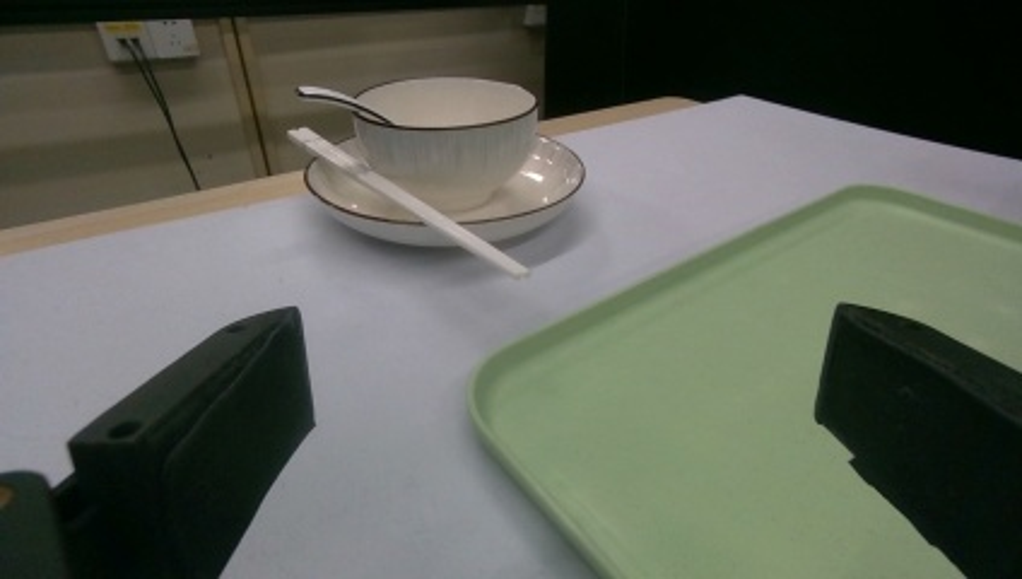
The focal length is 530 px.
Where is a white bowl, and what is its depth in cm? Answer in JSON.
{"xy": [456, 143], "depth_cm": 28.5}
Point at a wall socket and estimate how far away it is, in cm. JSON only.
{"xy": [165, 37], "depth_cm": 115.2}
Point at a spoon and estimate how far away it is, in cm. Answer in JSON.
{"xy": [309, 92], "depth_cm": 28.2}
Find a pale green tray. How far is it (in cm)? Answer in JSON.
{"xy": [644, 404], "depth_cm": 21.3}
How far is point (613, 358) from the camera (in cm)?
23.5
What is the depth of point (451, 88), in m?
0.372
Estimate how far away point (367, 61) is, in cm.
149.9
